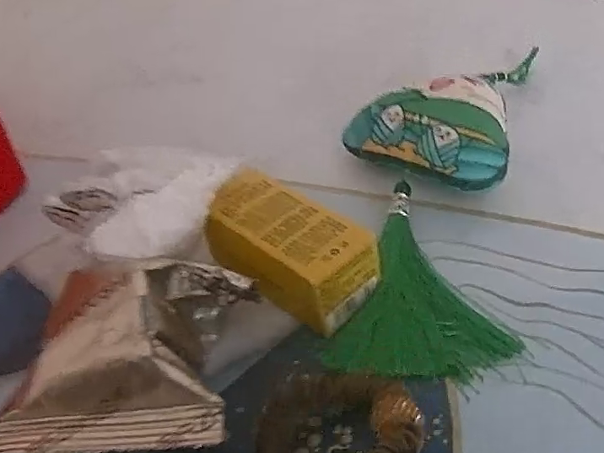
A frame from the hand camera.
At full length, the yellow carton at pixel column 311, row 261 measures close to three inches.
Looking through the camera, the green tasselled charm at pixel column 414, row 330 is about nine inches away.
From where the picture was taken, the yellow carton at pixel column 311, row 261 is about eight inches away.
